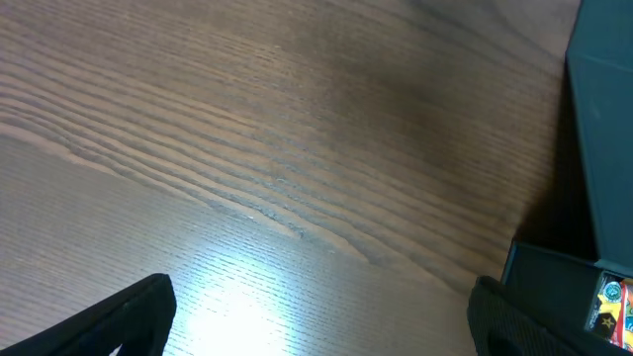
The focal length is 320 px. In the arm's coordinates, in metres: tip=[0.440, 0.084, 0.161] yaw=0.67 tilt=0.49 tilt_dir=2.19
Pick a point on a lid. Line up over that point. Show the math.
Lid: at (600, 45)
Spot straight below the gripper: (311, 226)
Gap right in the picture: about 0.243 m
Gap up in the picture: about 0.155 m
Picture right, in the arm's axes = (cos(yaw), sin(yaw)) = (cos(0.67), sin(0.67)) = (0.784, 0.621)
Picture up, in the arm's axes = (-sin(yaw), cos(yaw)) = (-0.621, 0.784)
Move = gap right * picture right + gap up * picture up = 0.243 * (0.784, 0.621) + 0.155 * (-0.621, 0.784) = (0.094, 0.272) m
Goal = tip + move = (0.440, 0.084) + (0.094, 0.272) = (0.534, 0.356) m
Distance to move = sqrt(0.094^2 + 0.272^2) = 0.288 m
Lined up already (within 0.02 m)? 0.288 >= 0.02, so no
